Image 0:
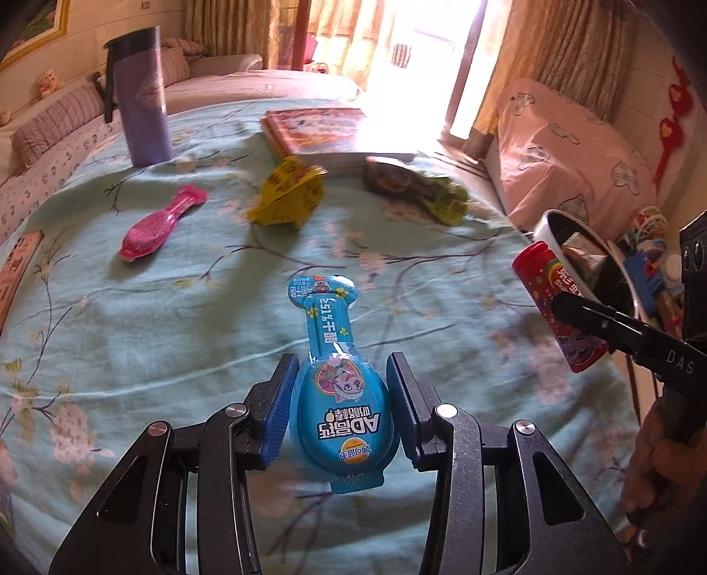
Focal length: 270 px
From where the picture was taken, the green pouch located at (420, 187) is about 0.259 m away.
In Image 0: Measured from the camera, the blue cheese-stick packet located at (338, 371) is 0.104 m away.
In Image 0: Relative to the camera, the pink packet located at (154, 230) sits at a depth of 0.187 m.
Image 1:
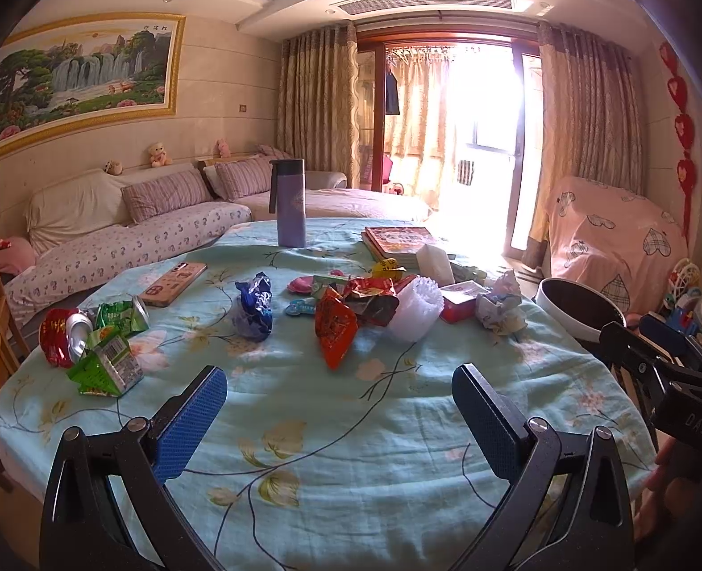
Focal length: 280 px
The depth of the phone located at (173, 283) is 0.418 m.
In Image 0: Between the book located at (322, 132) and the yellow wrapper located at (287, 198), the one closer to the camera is the yellow wrapper.
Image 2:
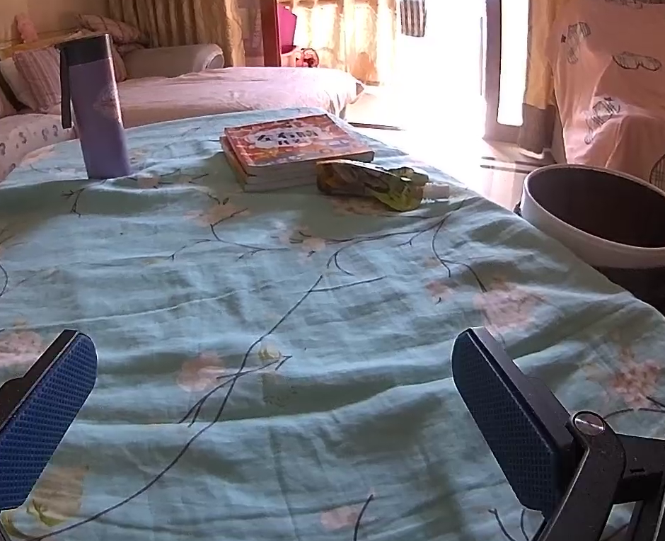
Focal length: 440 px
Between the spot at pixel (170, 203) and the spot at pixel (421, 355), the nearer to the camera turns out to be the spot at pixel (421, 355).
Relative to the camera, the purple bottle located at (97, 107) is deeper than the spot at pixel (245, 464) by 0.250 m.
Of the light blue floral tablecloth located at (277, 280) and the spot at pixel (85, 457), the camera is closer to the spot at pixel (85, 457).
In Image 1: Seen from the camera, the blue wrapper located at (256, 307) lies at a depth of 0.298 m.
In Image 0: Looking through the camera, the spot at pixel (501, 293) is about 0.209 m away.
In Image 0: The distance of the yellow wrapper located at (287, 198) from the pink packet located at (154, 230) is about 0.118 m.
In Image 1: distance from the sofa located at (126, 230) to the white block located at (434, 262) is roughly 1.779 m
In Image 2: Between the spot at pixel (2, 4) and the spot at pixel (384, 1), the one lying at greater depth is the spot at pixel (384, 1).
